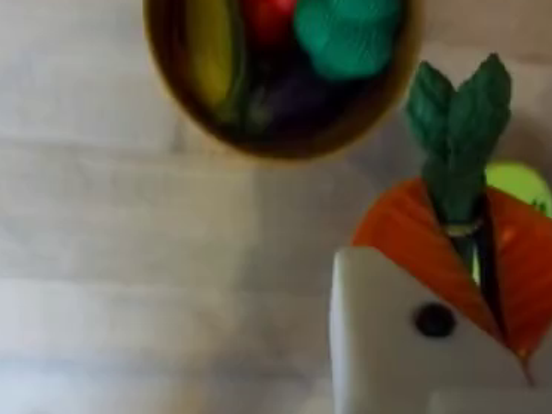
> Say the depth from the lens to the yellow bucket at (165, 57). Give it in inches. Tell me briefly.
Estimated at 11.7 inches.
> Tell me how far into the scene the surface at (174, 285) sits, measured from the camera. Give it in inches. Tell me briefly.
Depth: 15.6 inches.
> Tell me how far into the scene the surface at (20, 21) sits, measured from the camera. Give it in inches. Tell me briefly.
Looks like 14.3 inches.
